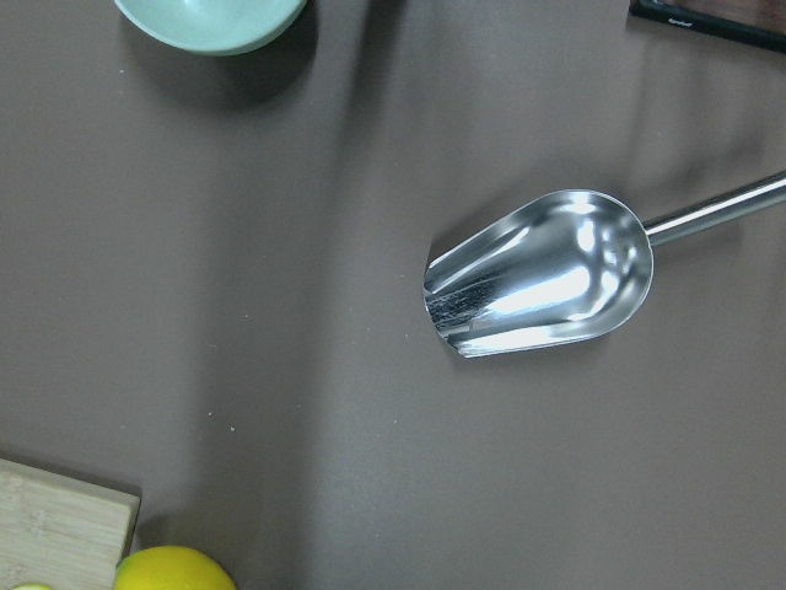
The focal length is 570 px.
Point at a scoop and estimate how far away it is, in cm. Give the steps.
Location: (558, 273)
Edges: (597, 192), (619, 325)
Span in pixels = sqrt((619 - 597)**2 + (325 - 192)**2) = 135 px
Actual span ~ 8.7 cm
Distance from the camera = focal length * actual span / span in pixels = 570 * 8.7 / 135 = 36.7 cm
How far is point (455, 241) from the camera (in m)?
0.40
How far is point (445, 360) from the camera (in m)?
0.41
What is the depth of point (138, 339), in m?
0.41
